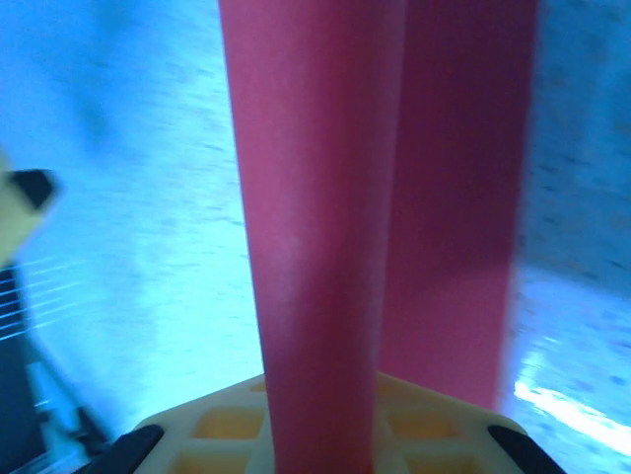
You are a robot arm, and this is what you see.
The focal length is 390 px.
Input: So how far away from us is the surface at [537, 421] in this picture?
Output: 0.118 metres
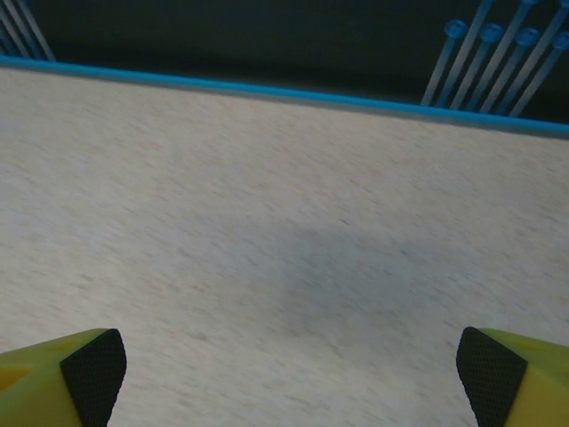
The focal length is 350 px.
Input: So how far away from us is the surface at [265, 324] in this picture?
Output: 0.261 metres
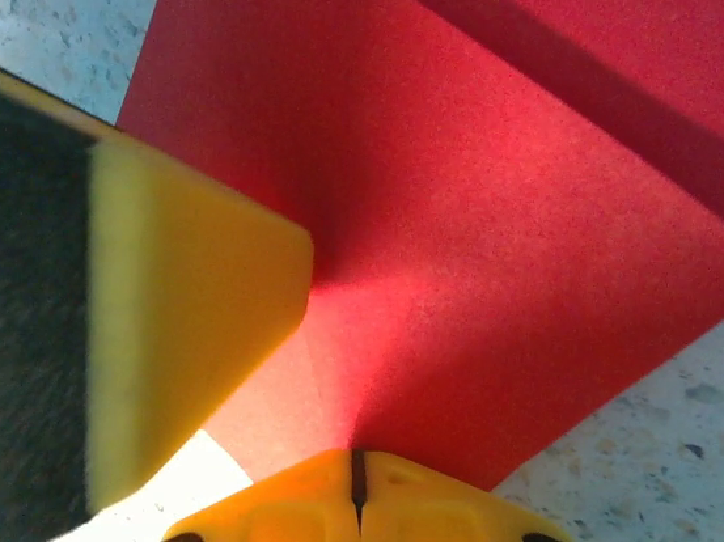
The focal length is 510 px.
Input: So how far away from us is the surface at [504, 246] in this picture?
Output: 0.070 metres
